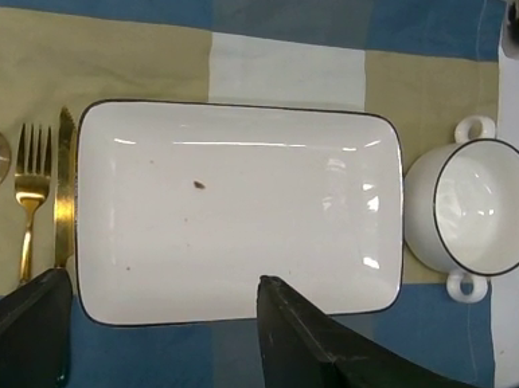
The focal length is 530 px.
| left or right the white rectangular plate at (289,153) | right |
| axial distance tip to the white rectangular plate at (289,153) | 0.218 meters |
